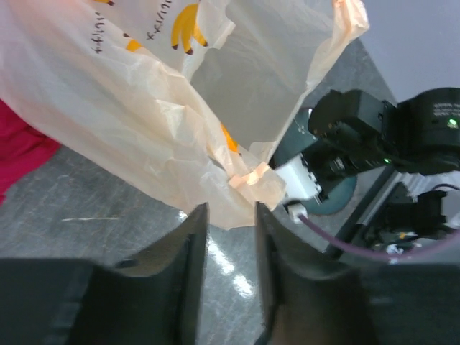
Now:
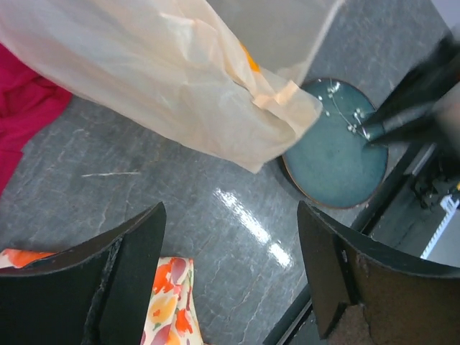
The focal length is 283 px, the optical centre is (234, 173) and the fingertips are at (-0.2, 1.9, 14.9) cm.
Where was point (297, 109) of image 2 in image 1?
[267, 188]
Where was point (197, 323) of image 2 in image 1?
out of view
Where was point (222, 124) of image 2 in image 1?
[202, 197]
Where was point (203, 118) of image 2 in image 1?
[186, 189]
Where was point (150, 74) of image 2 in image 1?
[142, 146]
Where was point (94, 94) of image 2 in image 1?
[87, 153]
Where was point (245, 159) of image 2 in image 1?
[219, 224]
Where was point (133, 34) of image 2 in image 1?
[129, 110]
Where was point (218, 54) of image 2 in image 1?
[202, 137]
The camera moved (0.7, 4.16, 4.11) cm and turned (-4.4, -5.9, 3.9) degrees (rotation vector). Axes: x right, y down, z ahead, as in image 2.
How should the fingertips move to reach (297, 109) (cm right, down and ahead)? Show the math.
Same point in image 1: (267, 188)
Lens distortion: small
Without the rotation = (267, 188) rotated by (4.4, 5.9, -3.9) degrees = (297, 163)
Disparity in y = 163 - 109 = 54 px
Pixels from centre = 163 - 173 = -10 px
Depth = (focal length * move down - pixels from centre * move ahead) / disparity = (283 * 4.16 - (-10) * 4.11) / 54 = (1177.28 - (-41.1)) / 54 = 1218.38 / 54 = 22.6 cm
Right of the camera = (x - centre x) * depth / focal length = (297 - 234) * 22.6 / 283 = 5.0 cm
Down from the camera = (y - centre y) * depth / focal length = (109 - 173) * 22.6 / 283 = -5.1 cm
Offset = (right, down, depth) - fingertips = (5.0, -5.1, 22.6) - (-0.2, 1.9, 14.9) = (5.2, -7.0, 7.7) cm
Would closing now pinch that exact spot? no
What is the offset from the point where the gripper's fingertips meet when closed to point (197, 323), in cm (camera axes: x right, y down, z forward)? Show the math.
Same point in image 1: out of view, so can't triangulate
Estimated depth ~ 34.9 cm
Right of the camera ~ -4.6 cm
Down from the camera ~ 18.7 cm
Offset = (right, down, depth) - fingertips = (-4.6, 18.7, 34.9) - (-0.2, 1.9, 14.9) = (-4.4, 16.8, 20.0) cm
Would closing now pinch that exact spot? no
